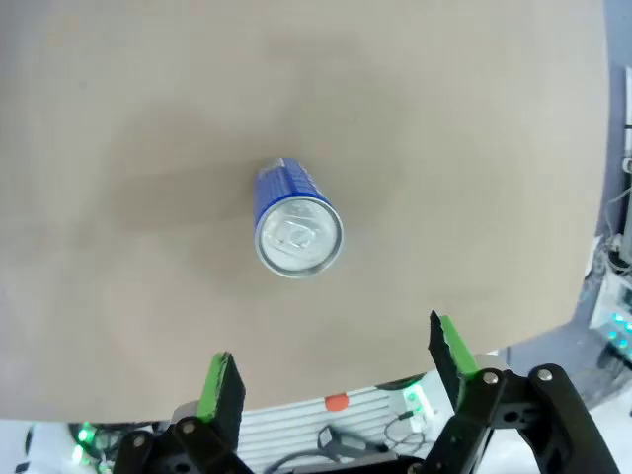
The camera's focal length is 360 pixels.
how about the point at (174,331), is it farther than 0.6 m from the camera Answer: no
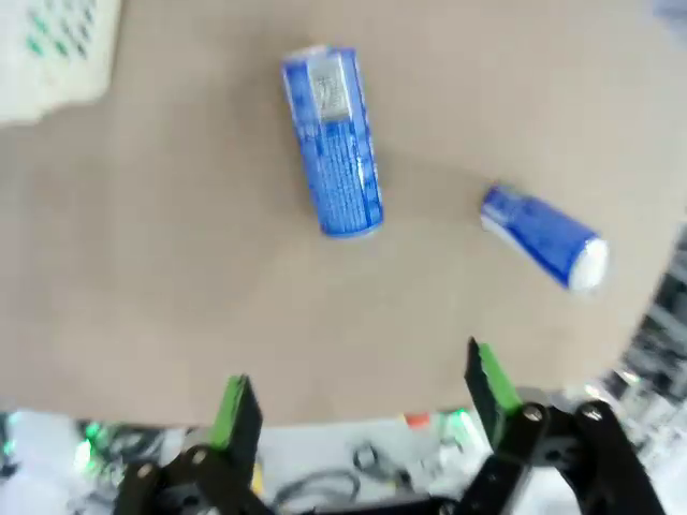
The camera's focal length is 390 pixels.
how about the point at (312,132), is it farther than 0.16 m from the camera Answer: yes
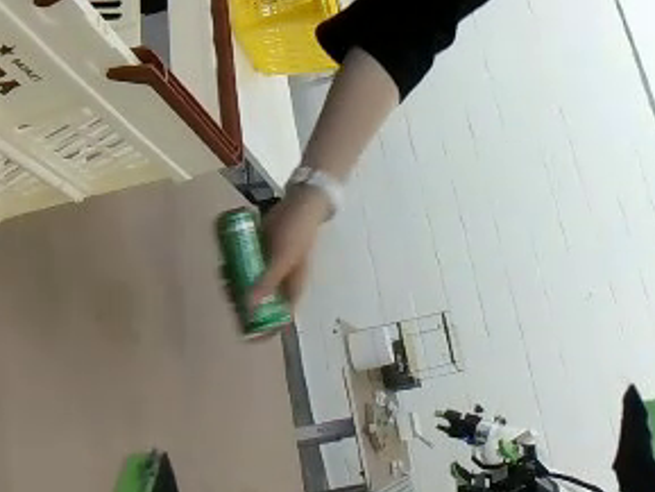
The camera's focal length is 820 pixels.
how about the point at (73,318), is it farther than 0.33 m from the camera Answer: yes
